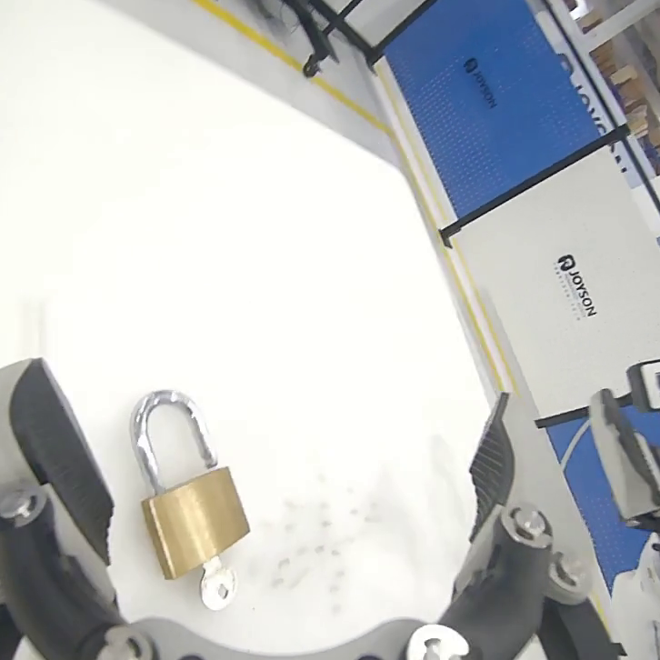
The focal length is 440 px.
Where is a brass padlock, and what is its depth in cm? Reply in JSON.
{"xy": [194, 521], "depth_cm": 17.4}
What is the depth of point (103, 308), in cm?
19.3
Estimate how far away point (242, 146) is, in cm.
31.3
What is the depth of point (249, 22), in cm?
193.8
